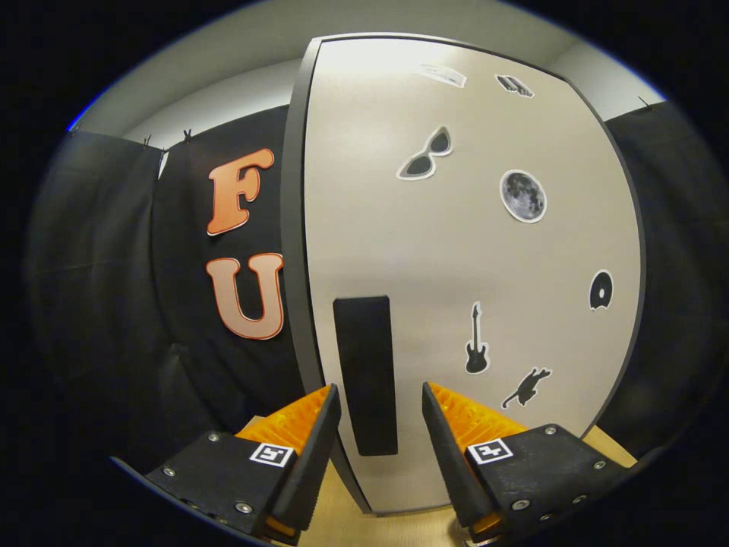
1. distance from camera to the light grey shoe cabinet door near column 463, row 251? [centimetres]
That's 14.7 centimetres.
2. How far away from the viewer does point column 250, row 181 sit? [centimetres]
It's 69.2 centimetres away.
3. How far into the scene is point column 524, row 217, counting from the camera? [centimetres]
It's roughly 14.4 centimetres from the lens.
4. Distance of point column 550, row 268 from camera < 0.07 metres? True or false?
False.
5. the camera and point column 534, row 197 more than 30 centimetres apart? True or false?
False.
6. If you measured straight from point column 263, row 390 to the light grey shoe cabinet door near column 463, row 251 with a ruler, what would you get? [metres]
Roughly 0.788 metres in a straight line.
